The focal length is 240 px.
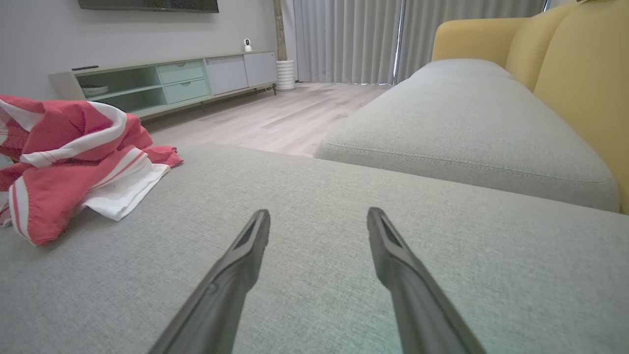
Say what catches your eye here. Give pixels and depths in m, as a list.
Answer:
- garment (69, 148): 0.250 m

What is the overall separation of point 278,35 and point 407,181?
11.657 ft

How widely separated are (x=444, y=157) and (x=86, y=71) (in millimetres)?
2082

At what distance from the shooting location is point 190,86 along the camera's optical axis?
6.821 ft

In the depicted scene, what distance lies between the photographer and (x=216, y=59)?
221.9 cm

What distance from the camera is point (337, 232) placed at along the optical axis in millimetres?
205

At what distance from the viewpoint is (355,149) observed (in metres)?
0.512

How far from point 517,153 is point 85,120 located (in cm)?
63.1

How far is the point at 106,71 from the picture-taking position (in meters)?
1.565

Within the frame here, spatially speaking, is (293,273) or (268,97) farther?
(268,97)

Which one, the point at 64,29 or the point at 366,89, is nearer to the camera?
the point at 64,29

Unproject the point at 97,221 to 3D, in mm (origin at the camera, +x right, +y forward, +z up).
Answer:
(-233, 253, -26)

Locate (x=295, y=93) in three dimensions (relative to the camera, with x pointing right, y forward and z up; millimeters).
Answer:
(-248, 3067, 1318)

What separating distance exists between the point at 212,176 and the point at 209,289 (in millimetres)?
285

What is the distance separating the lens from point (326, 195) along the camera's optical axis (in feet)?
0.856

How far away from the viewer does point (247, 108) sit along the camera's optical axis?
2.484 metres

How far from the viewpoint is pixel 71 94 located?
151.2cm

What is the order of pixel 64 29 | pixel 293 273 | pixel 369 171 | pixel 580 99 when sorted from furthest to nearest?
1. pixel 64 29
2. pixel 580 99
3. pixel 369 171
4. pixel 293 273
